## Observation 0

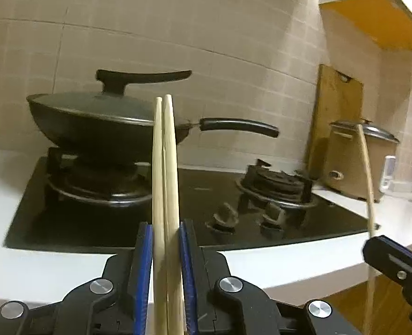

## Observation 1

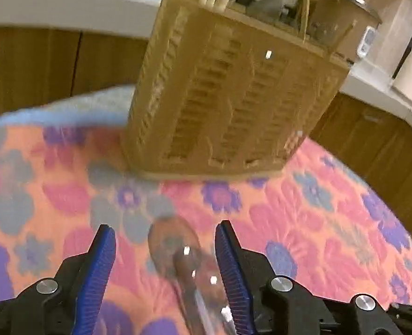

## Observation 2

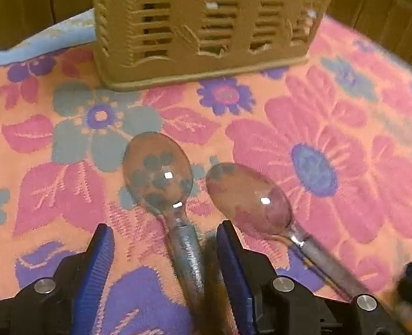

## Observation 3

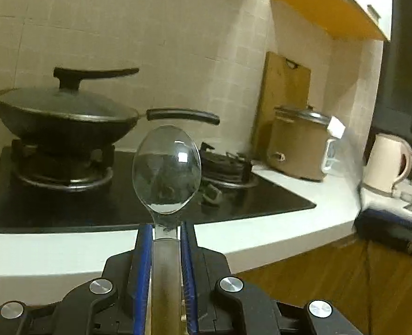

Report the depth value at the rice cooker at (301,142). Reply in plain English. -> Looking through the camera, the rice cooker at (301,142) is about 96.2 centimeters away.
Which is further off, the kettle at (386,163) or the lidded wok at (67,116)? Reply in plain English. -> Comparing the lidded wok at (67,116) and the kettle at (386,163), the more distant object is the kettle.
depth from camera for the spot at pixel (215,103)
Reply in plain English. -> The picture puts the spot at pixel (215,103) at a depth of 106.1 centimeters.
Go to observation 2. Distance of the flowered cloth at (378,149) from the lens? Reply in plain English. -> Measured from the camera, the flowered cloth at (378,149) is 19.3 centimeters away.
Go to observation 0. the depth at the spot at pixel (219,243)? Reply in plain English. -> The camera sees the spot at pixel (219,243) at a depth of 38.7 centimeters.
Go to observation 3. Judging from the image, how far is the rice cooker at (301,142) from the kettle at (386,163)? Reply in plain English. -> distance from the rice cooker at (301,142) to the kettle at (386,163) is roughly 43.5 centimeters
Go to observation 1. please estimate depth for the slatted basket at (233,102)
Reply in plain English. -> The slatted basket at (233,102) is at a depth of 21.2 centimeters.
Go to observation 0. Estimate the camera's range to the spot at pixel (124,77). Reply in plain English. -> The distance from the camera to the spot at pixel (124,77) is 49.4 centimeters.
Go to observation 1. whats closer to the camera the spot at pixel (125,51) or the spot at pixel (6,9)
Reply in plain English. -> In the comparison between the spot at pixel (125,51) and the spot at pixel (6,9), the closer to the camera is the spot at pixel (6,9).
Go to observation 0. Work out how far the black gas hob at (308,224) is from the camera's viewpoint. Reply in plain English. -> The black gas hob at (308,224) has a depth from the camera of 53.2 centimeters.
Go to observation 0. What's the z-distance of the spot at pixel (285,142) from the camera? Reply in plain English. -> The spot at pixel (285,142) sits 104.8 centimeters from the camera.
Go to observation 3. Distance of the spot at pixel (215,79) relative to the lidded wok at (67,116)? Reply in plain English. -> Measured in 3D, the distance from the lidded wok at (67,116) to the spot at pixel (215,79) is 71.0 centimeters.
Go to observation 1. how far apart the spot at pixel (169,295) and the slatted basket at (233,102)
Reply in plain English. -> The real-world distance between the spot at pixel (169,295) and the slatted basket at (233,102) is approximately 14.2 centimeters.
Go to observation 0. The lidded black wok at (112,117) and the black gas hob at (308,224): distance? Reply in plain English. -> The Euclidean distance from the lidded black wok at (112,117) to the black gas hob at (308,224) measures 40.9 centimeters.
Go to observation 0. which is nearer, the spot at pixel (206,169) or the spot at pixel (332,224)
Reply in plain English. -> Depth-wise, of the spot at pixel (206,169) and the spot at pixel (332,224), the nearer is the spot at pixel (332,224).
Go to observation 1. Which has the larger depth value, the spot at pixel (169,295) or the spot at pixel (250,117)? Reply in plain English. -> Comparing the spot at pixel (169,295) with the spot at pixel (250,117), the object at greater depth is the spot at pixel (250,117).
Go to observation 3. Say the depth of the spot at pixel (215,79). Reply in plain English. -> From where the picture was taken, the spot at pixel (215,79) is about 102.6 centimeters away.
